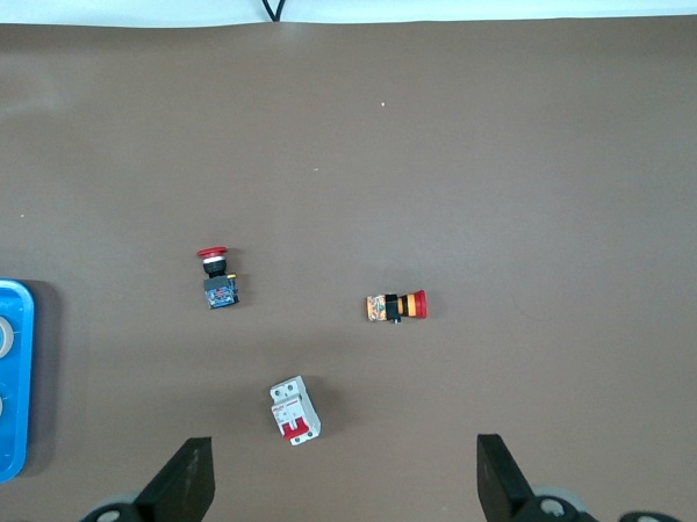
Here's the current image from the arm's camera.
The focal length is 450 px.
Please report the distance between the lens and the white circuit breaker.
A. 54.4 cm B. 34.3 cm
Answer:
A
distance left right from fingers to the white circuit breaker?
A. right by 8.1 cm B. left by 8.1 cm
Answer:
B
